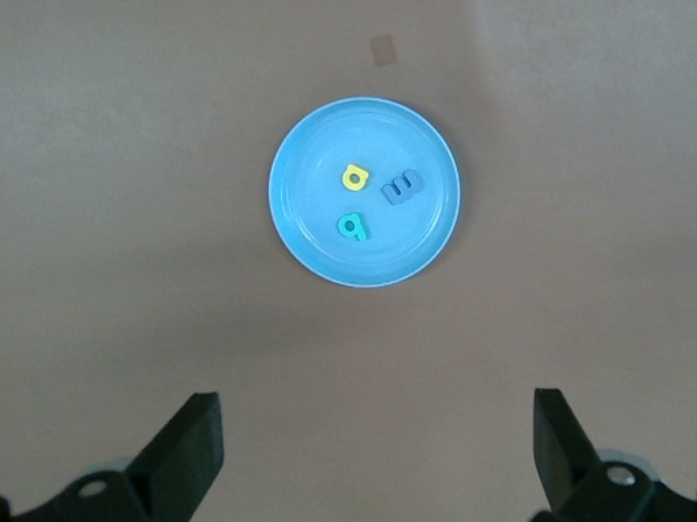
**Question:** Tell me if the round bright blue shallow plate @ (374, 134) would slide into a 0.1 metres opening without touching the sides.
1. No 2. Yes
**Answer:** 1.

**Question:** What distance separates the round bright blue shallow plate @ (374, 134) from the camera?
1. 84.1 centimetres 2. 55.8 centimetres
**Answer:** 2.

